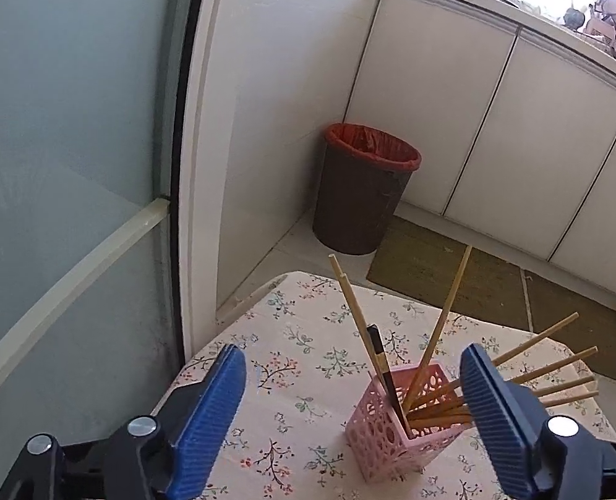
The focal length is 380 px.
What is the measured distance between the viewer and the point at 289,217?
1057mm

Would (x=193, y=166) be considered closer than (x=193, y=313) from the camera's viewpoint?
Yes

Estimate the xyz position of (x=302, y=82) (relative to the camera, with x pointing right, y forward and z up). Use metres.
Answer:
(-0.019, 0.734, 0.344)

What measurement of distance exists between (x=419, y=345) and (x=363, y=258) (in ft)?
1.961

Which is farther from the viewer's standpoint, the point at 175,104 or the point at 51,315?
the point at 175,104

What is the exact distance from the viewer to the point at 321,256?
1.031m

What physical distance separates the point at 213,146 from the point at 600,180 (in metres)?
1.132

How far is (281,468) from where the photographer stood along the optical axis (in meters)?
0.315

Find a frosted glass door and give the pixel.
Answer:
(15, 161)

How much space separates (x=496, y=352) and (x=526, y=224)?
778mm

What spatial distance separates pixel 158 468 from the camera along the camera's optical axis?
66mm

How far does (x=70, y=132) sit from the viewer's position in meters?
0.177

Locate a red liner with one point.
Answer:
[373, 144]

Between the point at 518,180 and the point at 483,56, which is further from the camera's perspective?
the point at 518,180

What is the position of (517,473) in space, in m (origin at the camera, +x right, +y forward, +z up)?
(0.042, 0.060, -0.047)

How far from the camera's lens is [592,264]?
1.035 metres

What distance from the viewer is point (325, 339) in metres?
0.457

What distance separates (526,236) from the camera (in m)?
1.098

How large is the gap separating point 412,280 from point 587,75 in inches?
31.27

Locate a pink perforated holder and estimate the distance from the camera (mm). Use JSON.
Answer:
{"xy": [400, 430], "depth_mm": 263}
